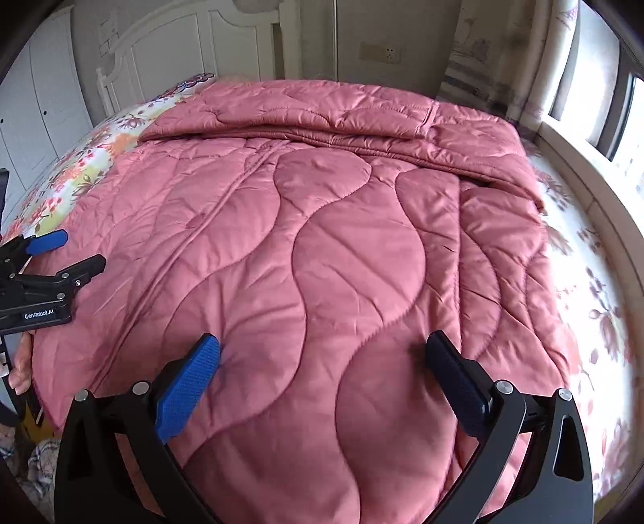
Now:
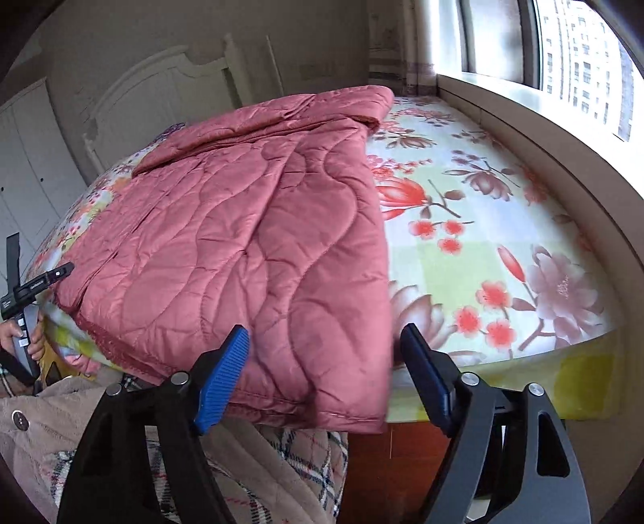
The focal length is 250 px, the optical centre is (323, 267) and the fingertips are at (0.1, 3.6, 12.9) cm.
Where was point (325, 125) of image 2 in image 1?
[497, 191]
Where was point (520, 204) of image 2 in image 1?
[621, 365]
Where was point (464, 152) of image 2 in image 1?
[593, 274]
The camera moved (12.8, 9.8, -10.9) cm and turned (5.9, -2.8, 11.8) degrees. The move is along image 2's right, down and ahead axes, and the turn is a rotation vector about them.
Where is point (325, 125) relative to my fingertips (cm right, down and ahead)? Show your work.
In image 1: (497, 191)
Lens distortion: too large to triangulate
Estimated depth ≈ 26.1 cm
Right of the camera ≈ 0.2 cm
Down from the camera ≈ -16.8 cm
From the fingertips = (right, down, depth) - fingertips = (0.2, -16.8, 26.1) - (0.1, 3.6, 12.9) = (0.1, -20.4, 13.2) cm
Between the fingers? no
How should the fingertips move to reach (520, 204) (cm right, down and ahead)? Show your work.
In image 1: (621, 365)
Lens distortion: too large to triangulate
Estimated depth ≈ 16.8 cm
Right of the camera ≈ 17.9 cm
Down from the camera ≈ -5.6 cm
From the fingertips = (right, down, depth) - fingertips = (17.9, -5.6, 16.8) - (0.1, 3.6, 12.9) = (17.8, -9.2, 3.9) cm
Between the fingers? no
